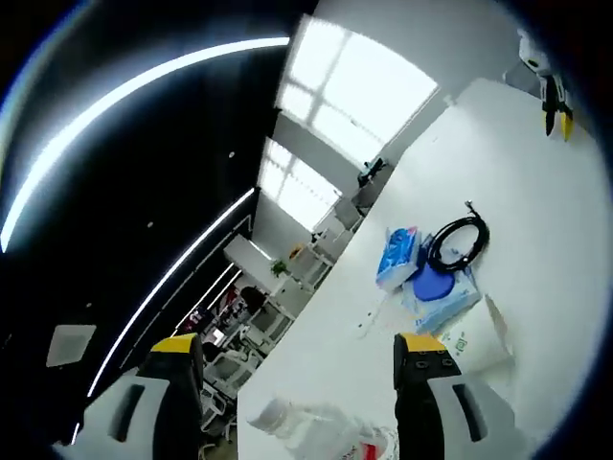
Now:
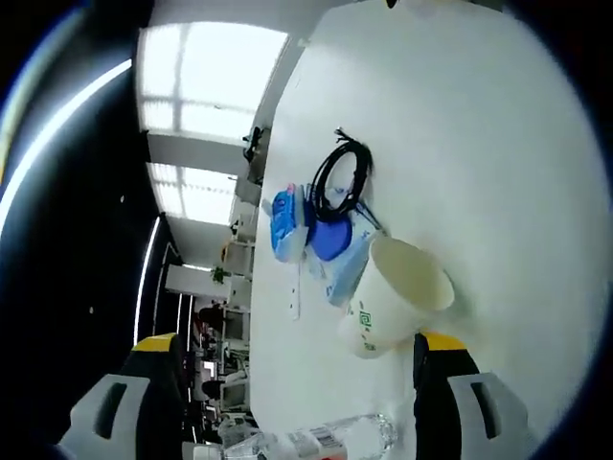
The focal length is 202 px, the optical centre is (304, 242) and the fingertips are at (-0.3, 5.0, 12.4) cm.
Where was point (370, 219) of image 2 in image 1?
[472, 283]
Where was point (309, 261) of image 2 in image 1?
[404, 294]
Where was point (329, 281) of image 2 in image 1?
[420, 315]
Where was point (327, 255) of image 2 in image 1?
[424, 296]
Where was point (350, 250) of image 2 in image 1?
[446, 300]
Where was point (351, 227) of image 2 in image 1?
[454, 283]
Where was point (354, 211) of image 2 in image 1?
[462, 272]
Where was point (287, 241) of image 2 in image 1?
[394, 270]
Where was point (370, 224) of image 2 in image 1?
[472, 286]
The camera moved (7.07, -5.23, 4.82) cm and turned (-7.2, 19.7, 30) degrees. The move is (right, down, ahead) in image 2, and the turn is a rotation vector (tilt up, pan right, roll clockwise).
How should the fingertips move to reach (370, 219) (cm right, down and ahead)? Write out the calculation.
In image 1: (472, 283)
Lens distortion: too large to triangulate
Depth ≈ 22.9 cm
Right of the camera ≈ 7.7 cm
Down from the camera ≈ -2.6 cm
From the fingertips = (right, down, depth) − fingertips = (7.7, -2.6, 22.9) − (-0.3, 5.0, 12.4) = (8.0, -7.6, 10.5) cm
Between the fingers? no
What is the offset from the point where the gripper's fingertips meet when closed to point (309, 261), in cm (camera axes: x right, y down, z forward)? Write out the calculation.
In image 1: (404, 294)
Lens distortion: significant, but it mostly cancels in the depth
With the camera's turn undone = (404, 294) rotated by (7.2, -19.7, -30) degrees = (334, 231)
Parallax in y = 231 − 261 = -30 px
Pixels from centre = 231 − 242 = -11 px
Depth = (focal length × move down − pixels from centre × move ahead) ÷ parallax = (202 × (-5.23) − (-11) × 4.82) ÷ (-30) = (-1056.46 − (-53.02)) ÷ (-30) = -1003.44 ÷ (-30) = 33.4 cm
Right of the camera = (x − centre x) × depth ÷ focal length = (309 − 304) × 33.4 ÷ 202 = 0.8 cm
Down from the camera = (y − centre y) × depth ÷ focal length = (261 − 242) × 33.4 ÷ 202 = 3.1 cm
From the fingertips = (right, down, depth) − fingertips = (0.8, 3.1, 33.4) − (-0.3, 5.0, 12.4) = (1.1, -1.9, 21.0) cm
Between the fingers? no
